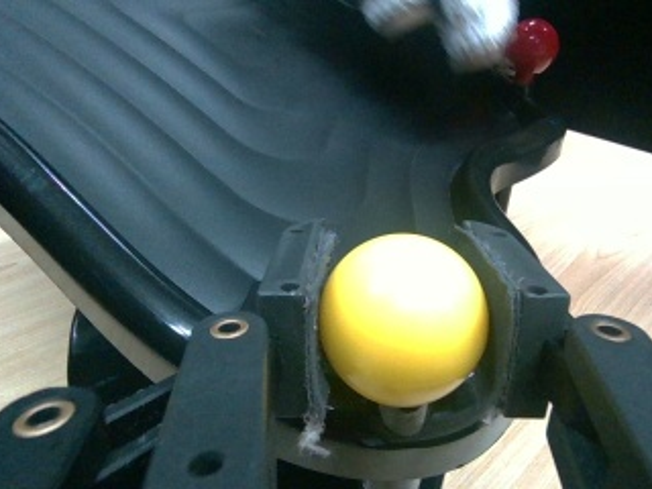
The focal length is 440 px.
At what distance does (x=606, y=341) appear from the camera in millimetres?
65

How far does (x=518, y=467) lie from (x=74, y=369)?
21.1 cm

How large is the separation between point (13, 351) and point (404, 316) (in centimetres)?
27.0

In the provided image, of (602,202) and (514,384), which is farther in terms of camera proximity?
(602,202)

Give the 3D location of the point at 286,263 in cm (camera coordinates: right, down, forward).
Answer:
(-0.7, 0.4, 8.5)

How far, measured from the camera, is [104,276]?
0.112 meters

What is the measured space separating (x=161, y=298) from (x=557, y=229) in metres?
0.342

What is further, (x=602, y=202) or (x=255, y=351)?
(x=602, y=202)

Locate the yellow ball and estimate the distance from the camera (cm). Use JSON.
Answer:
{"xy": [404, 316], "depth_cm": 7.7}

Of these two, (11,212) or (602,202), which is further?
(602,202)

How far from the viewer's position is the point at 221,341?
0.070m

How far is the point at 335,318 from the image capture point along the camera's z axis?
0.083 metres

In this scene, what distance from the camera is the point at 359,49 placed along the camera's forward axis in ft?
0.767

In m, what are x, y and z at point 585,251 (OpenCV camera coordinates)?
(0.198, 0.005, 0.325)

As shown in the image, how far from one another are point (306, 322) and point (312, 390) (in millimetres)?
13

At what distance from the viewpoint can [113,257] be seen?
0.116 m

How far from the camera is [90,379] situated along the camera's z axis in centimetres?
21.5

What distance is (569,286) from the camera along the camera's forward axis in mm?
293
